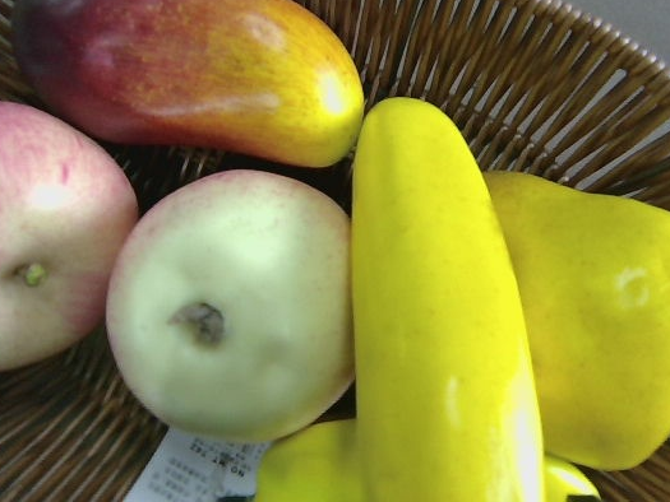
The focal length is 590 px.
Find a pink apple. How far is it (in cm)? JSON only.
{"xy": [40, 209], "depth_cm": 16.7}
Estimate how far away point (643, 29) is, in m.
0.23
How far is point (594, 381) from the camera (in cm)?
14.4
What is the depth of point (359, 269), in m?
0.15
